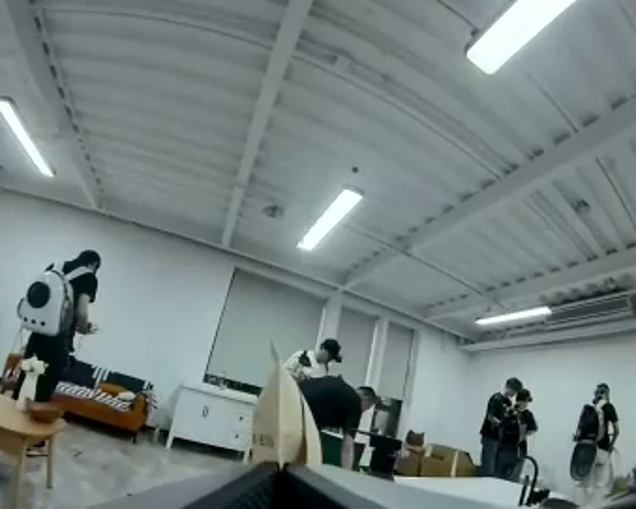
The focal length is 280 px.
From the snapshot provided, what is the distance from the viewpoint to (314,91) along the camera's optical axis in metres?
1.966

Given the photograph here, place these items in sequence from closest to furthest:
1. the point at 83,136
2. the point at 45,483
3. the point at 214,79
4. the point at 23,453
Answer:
the point at 23,453, the point at 45,483, the point at 214,79, the point at 83,136

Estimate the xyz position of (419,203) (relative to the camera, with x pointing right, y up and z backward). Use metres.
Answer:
(0.973, 0.504, -2.795)

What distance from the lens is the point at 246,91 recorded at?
2.006 m

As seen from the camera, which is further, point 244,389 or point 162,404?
point 244,389

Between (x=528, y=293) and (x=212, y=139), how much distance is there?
12.988 ft

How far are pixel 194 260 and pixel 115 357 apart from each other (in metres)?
1.707

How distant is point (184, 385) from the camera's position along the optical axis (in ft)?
8.675

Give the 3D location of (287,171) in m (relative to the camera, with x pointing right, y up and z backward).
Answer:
(-0.269, 0.785, -2.724)

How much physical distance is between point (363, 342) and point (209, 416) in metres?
2.717

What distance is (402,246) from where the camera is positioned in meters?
3.292

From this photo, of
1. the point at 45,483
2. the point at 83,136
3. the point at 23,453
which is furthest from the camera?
the point at 83,136

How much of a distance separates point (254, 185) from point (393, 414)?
4.045m

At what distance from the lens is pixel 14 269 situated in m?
2.539

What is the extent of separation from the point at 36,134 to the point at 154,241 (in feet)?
6.548

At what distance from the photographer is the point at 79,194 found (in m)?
3.198

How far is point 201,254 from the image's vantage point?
3845 millimetres

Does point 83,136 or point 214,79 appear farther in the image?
point 83,136

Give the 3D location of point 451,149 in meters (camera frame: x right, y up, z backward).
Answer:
(1.023, 0.832, -2.179)

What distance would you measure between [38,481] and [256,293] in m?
3.365

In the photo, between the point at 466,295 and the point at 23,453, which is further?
the point at 466,295

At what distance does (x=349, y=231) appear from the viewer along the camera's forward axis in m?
3.426

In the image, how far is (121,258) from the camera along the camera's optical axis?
10.861 feet
